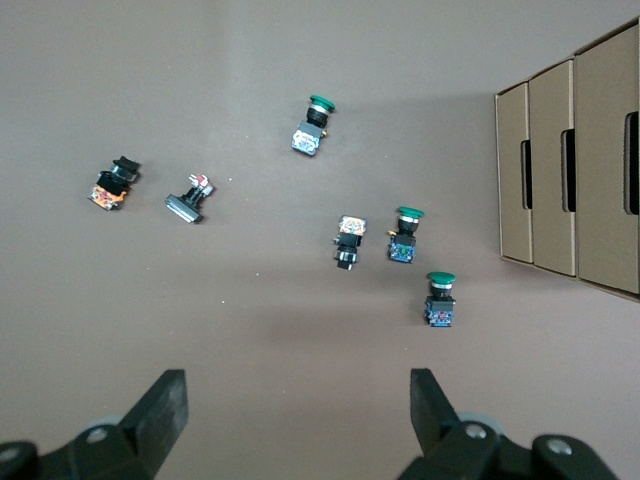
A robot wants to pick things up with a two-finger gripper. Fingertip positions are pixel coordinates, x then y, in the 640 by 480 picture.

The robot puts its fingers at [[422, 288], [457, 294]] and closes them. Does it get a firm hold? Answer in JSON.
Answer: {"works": true}

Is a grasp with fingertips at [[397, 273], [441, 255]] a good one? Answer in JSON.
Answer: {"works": false, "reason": "misses"}

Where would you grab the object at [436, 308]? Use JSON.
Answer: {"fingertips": [[419, 277], [454, 321]]}

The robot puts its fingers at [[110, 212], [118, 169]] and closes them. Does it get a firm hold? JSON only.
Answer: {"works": false, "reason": "finger_hits_object"}

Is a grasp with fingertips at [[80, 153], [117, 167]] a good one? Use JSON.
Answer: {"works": false, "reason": "finger_hits_object"}

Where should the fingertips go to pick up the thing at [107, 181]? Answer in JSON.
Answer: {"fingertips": [[94, 164], [141, 199]]}

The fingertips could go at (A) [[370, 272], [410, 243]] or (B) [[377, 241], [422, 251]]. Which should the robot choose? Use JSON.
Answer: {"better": "B", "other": "finger_hits_object"}

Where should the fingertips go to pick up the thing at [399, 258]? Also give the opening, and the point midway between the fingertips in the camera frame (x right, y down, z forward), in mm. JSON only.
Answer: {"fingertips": [[385, 231], [420, 238]], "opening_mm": 54, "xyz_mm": [118, -9, 572]}

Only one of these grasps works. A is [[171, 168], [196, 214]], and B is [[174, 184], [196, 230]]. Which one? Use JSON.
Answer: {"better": "B", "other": "finger_hits_object"}

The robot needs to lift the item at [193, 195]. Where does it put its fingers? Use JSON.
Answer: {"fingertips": [[176, 217], [213, 176]]}

